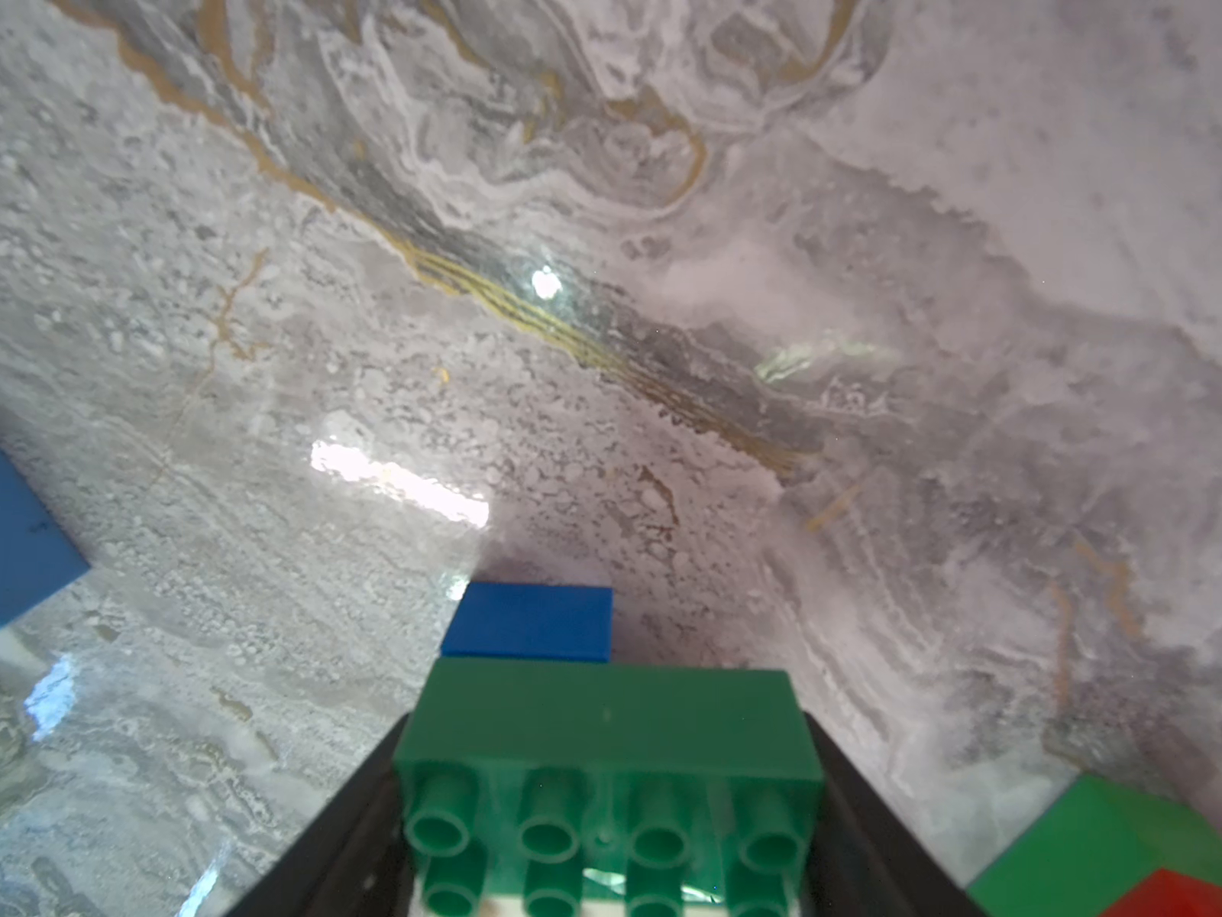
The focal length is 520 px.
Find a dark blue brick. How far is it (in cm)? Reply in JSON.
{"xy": [528, 630], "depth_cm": 10.0}
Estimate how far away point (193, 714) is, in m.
0.134
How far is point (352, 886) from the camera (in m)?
0.068
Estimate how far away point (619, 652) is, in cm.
11.8
